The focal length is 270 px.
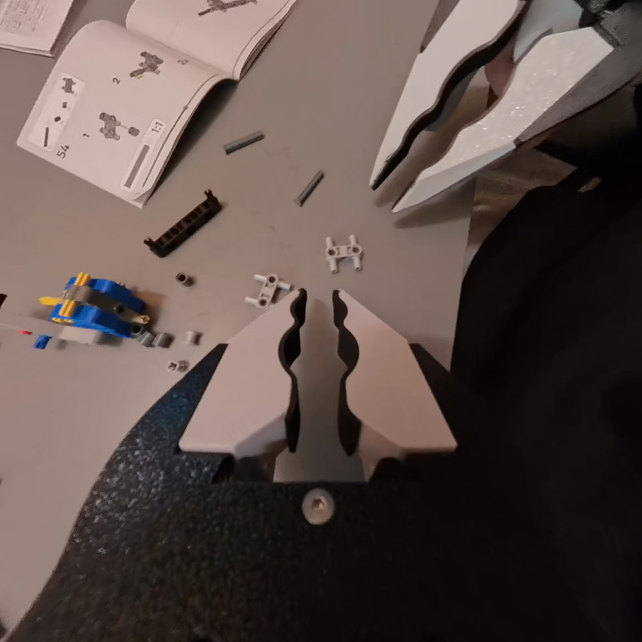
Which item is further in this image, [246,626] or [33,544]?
[33,544]

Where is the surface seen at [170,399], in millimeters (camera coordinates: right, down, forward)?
(-42, 22, 75)

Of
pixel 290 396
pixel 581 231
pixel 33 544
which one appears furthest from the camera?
pixel 581 231

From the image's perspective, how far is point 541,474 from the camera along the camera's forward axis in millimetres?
137

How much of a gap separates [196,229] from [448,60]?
0.169 meters

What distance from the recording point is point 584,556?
125mm

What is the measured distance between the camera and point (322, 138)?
0.205 meters

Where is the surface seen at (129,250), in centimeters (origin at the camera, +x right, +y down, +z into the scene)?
(-12.7, -4.7, 17.8)

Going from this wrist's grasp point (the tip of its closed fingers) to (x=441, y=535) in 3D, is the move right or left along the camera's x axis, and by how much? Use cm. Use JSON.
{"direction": "right", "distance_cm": 2.1}

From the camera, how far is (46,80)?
0.204 m

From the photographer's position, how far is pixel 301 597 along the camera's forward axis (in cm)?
4.0

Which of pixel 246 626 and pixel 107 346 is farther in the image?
pixel 107 346

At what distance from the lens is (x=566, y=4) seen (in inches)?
4.63

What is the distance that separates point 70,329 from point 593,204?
0.352 meters

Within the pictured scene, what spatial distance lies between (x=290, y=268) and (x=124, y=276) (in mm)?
107

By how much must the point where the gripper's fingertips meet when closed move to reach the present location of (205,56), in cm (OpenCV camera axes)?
(-9.1, -19.4, 5.9)

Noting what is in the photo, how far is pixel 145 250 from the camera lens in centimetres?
17.9

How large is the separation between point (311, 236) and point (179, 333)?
107 millimetres

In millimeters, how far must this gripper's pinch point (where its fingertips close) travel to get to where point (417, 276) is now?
75

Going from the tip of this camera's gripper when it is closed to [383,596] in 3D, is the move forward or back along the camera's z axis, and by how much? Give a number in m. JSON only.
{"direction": "back", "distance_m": 0.113}

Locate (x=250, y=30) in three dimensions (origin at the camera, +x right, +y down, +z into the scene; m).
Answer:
(-0.056, -0.233, 0.216)

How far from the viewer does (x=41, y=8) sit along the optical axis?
0.213 m

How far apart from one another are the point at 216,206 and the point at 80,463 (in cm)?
17.2

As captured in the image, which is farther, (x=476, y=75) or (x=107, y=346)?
(x=476, y=75)

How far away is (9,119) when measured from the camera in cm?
19.5

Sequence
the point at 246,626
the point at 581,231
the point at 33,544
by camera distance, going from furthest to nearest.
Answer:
the point at 581,231
the point at 33,544
the point at 246,626

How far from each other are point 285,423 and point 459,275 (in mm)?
167
